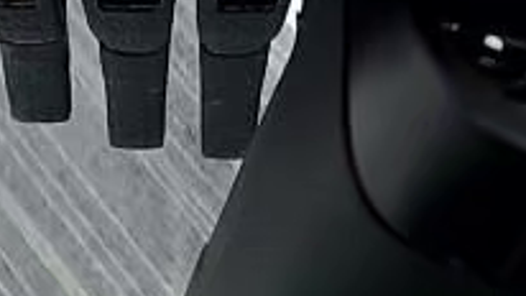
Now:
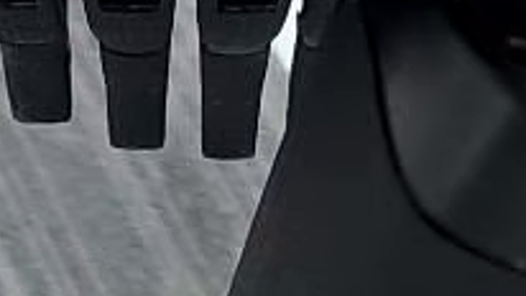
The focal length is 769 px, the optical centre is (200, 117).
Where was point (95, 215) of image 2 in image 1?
[97, 152]
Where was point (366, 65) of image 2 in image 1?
on the gripper
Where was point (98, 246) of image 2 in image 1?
[104, 180]
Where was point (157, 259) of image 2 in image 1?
[161, 182]
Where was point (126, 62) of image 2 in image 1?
on the gripper
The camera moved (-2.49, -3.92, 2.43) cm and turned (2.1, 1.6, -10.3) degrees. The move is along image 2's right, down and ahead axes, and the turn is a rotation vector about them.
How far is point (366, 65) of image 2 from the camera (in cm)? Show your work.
Match in image 1: it moves with the camera, so can't triangulate
Depth by eye ~ 6.0 cm
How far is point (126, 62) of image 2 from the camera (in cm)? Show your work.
Match in image 1: it moves with the camera, so can't triangulate
Depth by eye ~ 17.9 cm
